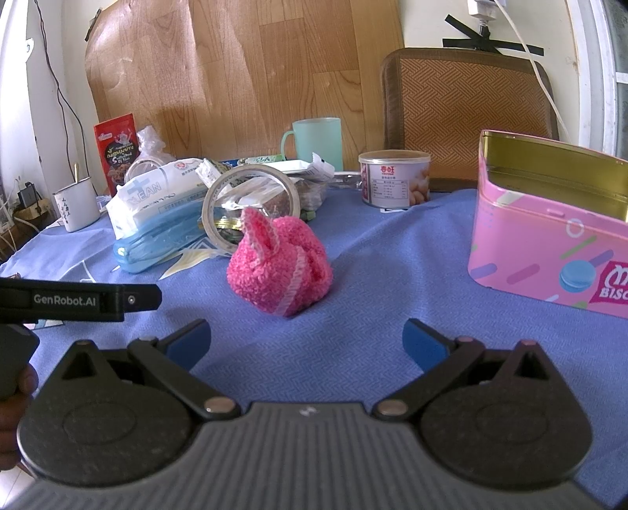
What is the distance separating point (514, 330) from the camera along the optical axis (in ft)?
0.438

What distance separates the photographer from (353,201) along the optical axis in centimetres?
33.6

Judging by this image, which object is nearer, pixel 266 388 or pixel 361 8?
pixel 266 388

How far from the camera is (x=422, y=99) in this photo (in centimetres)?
42.5

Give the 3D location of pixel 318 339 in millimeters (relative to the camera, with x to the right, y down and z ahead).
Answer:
(7, 48, 153)

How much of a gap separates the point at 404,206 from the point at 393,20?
0.376 m

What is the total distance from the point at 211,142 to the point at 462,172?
1.665 ft

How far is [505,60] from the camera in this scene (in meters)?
0.352

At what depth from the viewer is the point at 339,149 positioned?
45.2 centimetres

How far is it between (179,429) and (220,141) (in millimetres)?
611

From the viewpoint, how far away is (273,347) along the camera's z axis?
15.2 cm

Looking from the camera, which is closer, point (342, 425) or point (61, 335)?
point (342, 425)

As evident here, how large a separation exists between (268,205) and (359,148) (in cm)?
34.1

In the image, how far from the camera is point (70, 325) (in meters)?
0.178

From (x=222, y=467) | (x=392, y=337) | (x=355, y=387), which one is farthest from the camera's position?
(x=392, y=337)

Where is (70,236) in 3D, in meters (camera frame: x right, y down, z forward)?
(-0.410, -0.026, 0.389)

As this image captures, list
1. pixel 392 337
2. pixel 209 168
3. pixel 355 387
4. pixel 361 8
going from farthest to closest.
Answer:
pixel 361 8, pixel 209 168, pixel 392 337, pixel 355 387

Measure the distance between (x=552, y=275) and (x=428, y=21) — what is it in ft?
1.627

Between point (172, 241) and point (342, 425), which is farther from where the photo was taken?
point (172, 241)

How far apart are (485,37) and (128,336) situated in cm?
66.6

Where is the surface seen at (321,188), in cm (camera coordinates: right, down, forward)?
(1.8, -6.9, 32.0)

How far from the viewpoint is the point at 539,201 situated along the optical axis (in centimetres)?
12.5

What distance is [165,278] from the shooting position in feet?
0.763
